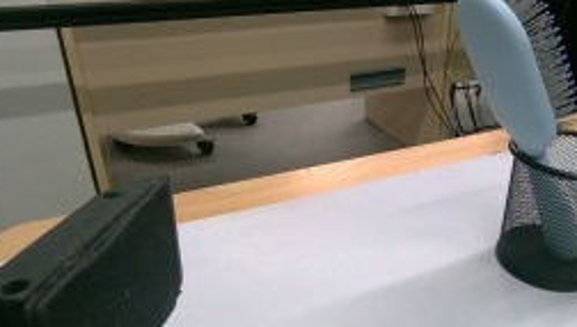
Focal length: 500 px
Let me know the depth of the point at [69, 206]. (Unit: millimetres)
About 1480 mm
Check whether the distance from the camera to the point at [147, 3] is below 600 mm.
No
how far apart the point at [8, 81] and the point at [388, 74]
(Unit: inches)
About 42.5 in
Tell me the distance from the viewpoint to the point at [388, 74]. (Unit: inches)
About 65.7 in
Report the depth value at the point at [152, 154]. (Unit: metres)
About 2.077 m
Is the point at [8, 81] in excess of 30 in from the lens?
Yes
